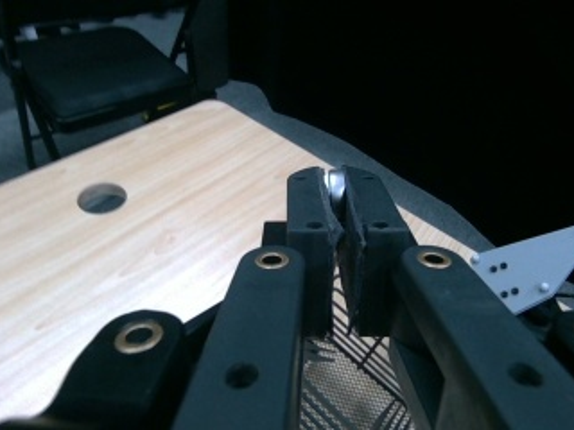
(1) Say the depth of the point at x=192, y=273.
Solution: 38.4 cm
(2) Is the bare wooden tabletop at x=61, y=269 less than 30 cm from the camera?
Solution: no
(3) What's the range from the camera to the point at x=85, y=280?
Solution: 36.4 cm
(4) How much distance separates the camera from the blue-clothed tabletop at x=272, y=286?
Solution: I don't see the blue-clothed tabletop anywhere in the frame.
